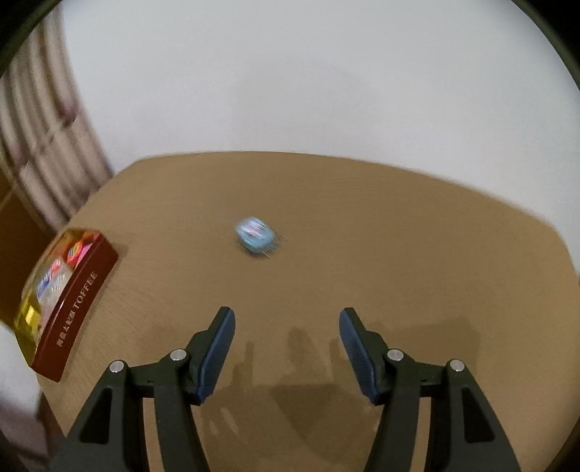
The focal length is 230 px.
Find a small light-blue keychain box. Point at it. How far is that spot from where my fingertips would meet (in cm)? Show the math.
Where the fingertips would meet: at (285, 308), depth ~ 12.9 cm
Small light-blue keychain box: at (255, 236), depth ~ 21.5 cm
Ahead = object depth - fingertip depth = 21.5 - 12.9 = 8.6 cm
Right of the fingertips ~ -2.9 cm
Down from the fingertips ~ -4.6 cm
Distance = sqrt(ahead**2 + right**2 + down**2) = sqrt(8.6**2 + (-2.9)**2 + (-4.6)**2) = 10.2 cm
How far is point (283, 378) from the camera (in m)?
0.146
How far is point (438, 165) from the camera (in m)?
0.275
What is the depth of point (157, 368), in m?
0.065
